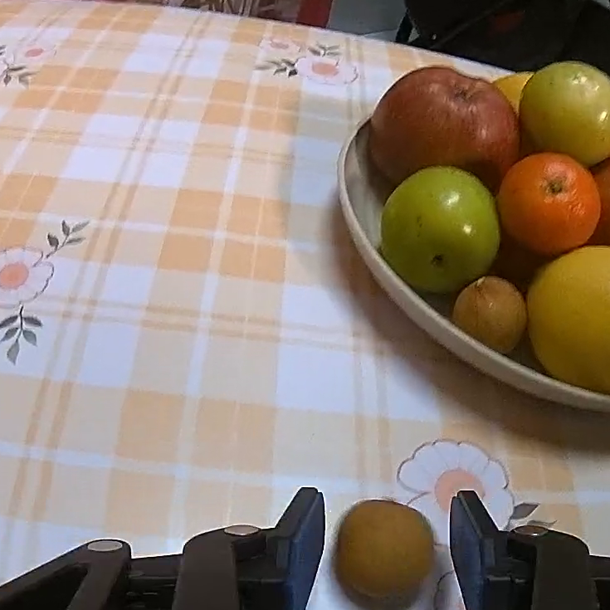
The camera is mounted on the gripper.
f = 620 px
In reality, the green apple seen at x=441, y=220 is 0.04 m wide.
Taking depth into account, the plate seen at x=431, y=317 and the cloth seen at x=54, y=291 are 0.14 m apart.
The distance between the lens and the plate seen at x=431, y=317 is 0.20 m.
From where the picture was taken, the green apple seen at x=441, y=220 is about 0.21 m away.
